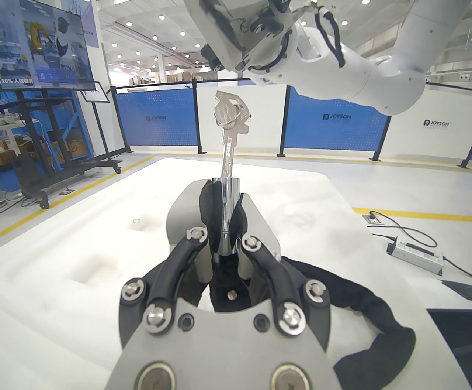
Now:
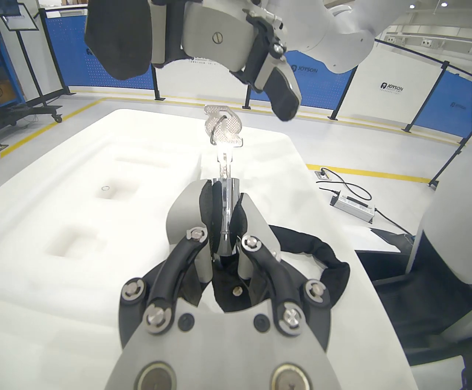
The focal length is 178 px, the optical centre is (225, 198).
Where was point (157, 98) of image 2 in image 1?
[199, 152]
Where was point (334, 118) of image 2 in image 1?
[376, 159]
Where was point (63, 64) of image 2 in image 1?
[127, 128]
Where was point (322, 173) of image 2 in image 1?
[372, 216]
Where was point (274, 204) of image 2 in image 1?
[313, 245]
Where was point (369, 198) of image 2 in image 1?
[434, 244]
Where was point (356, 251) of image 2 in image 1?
[428, 310]
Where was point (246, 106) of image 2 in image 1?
[280, 154]
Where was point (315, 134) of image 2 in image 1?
[358, 176]
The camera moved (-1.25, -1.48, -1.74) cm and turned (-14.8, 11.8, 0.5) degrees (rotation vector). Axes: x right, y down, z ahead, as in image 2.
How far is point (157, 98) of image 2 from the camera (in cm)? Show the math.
In image 1: (199, 152)
Lens distortion: small
Without the rotation = (199, 152) rotated by (14.8, -11.8, -0.5) degrees = (154, 94)
Parallax in y = 94 - 98 = -4 px, too small to triangulate
Depth by eye ≈ 272.0 cm
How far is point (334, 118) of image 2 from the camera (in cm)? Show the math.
In image 1: (376, 159)
Lens distortion: too large to triangulate
Depth by eye ≈ 299.9 cm
